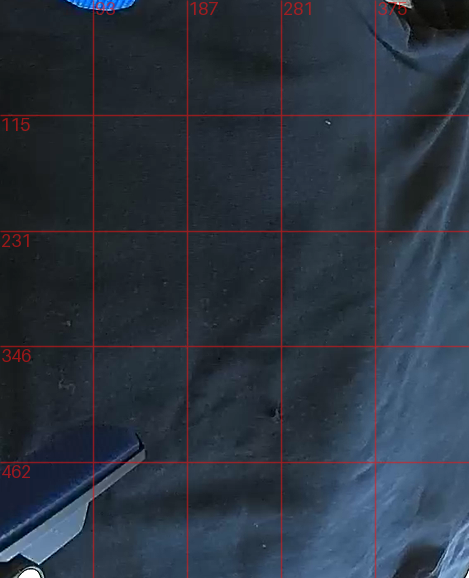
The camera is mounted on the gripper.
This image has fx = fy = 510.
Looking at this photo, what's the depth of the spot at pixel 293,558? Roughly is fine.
About 24 centimetres
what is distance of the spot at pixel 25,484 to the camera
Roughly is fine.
About 9 centimetres
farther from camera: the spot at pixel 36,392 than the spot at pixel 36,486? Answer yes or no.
Yes
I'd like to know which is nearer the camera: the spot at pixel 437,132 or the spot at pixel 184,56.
The spot at pixel 184,56
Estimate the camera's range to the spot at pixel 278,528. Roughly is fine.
About 23 centimetres
